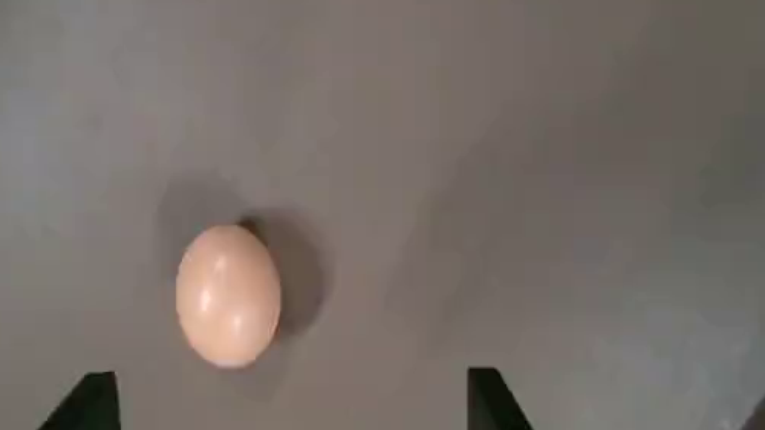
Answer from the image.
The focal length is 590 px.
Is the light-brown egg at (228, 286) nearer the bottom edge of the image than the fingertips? no
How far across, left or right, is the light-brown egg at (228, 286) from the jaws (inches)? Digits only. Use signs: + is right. -1.2
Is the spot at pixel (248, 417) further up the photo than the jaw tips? no
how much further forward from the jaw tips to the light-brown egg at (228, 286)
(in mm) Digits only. 68
